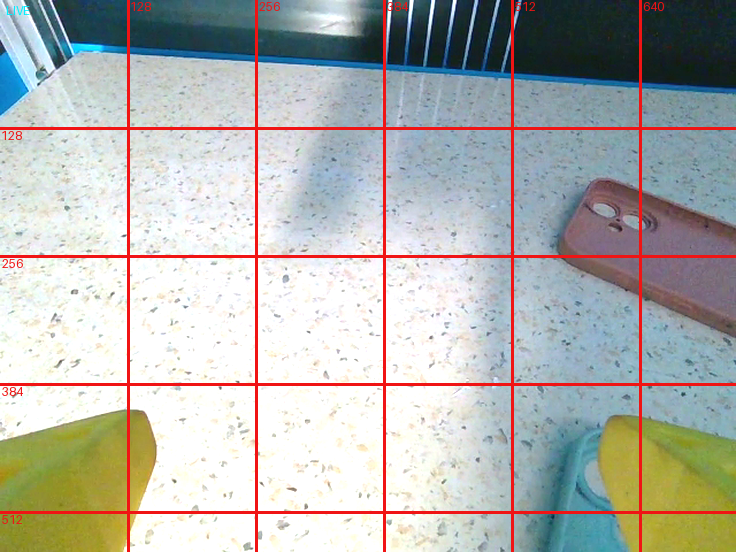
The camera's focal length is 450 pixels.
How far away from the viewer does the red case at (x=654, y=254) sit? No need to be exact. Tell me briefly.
Approximately 24 cm.
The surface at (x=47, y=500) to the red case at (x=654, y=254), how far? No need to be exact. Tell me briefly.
I get 27 cm.
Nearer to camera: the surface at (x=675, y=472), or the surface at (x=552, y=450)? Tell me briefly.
The surface at (x=675, y=472) is in front.
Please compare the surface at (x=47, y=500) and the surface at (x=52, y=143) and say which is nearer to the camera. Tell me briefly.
The surface at (x=47, y=500), by the look of it.
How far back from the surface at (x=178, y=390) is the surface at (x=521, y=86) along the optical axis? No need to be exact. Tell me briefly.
It's 20 cm deeper.
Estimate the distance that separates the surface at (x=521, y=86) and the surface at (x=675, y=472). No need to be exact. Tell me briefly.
About 37 cm.
